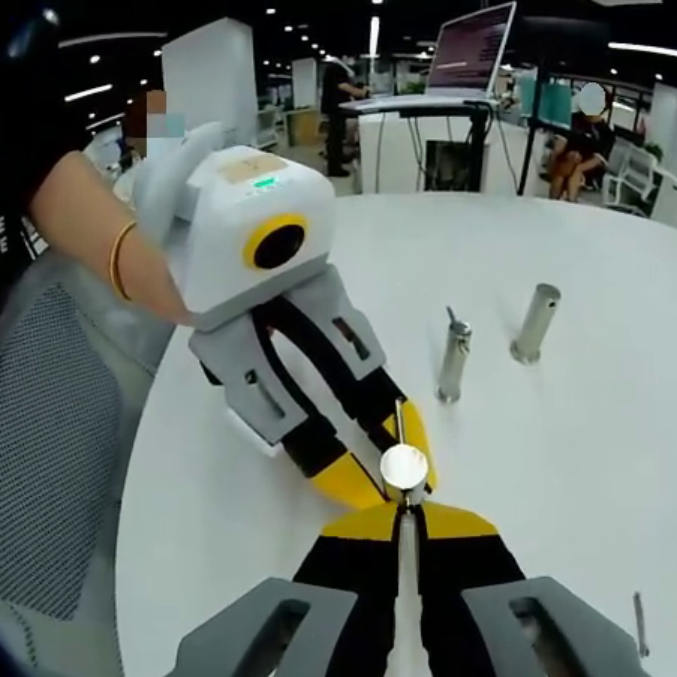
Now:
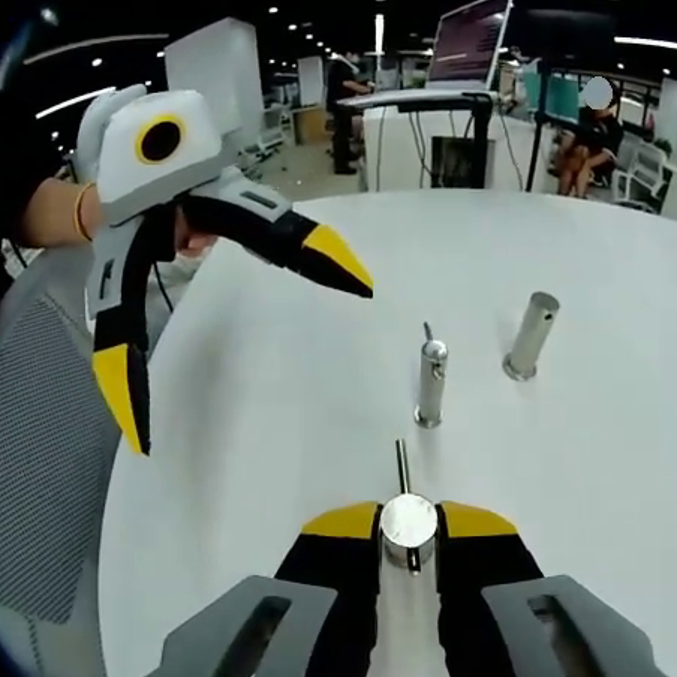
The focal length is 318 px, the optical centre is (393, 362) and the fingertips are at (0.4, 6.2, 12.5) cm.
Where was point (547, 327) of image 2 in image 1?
[550, 315]
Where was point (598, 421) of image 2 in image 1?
[597, 401]
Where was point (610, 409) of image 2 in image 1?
[608, 391]
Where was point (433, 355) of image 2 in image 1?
[460, 332]
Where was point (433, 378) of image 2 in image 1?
[459, 353]
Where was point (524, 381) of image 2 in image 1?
[529, 364]
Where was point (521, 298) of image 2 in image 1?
[526, 289]
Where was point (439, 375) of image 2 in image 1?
[465, 349]
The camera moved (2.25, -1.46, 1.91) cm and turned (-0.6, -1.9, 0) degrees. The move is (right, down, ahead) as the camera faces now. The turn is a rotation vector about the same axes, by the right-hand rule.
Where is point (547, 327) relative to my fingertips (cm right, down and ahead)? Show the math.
Same point in image 1: (550, 315)
Lens distortion: too large to triangulate
Depth ≈ 18.2 cm
Right of the camera ≈ 9.7 cm
Down from the camera ≈ -2.2 cm
From the fingertips = (right, down, depth) − fingertips = (9.7, -2.2, 18.2) − (0.4, 6.2, 12.5) = (9.3, -8.4, 5.7) cm
Between the fingers? no
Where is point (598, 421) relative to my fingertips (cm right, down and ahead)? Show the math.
Same point in image 1: (597, 401)
Lens distortion: too large to triangulate
Depth ≈ 19.2 cm
Right of the camera ≈ 14.8 cm
Down from the camera ≈ 4.3 cm
From the fingertips = (right, down, depth) − fingertips = (14.8, 4.3, 19.2) − (0.4, 6.2, 12.5) = (14.4, -1.9, 6.7) cm
Between the fingers? no
